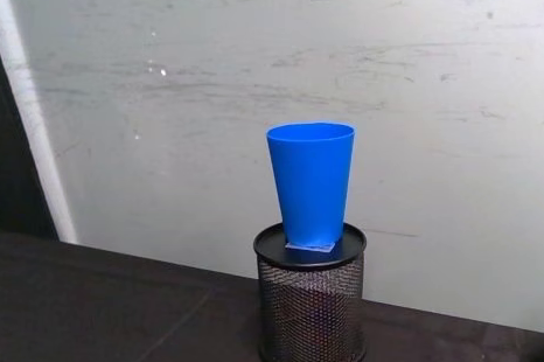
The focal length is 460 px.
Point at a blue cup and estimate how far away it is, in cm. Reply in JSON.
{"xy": [312, 153], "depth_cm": 30.2}
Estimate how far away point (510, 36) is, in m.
0.533
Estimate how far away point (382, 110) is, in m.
0.631
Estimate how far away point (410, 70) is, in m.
0.595
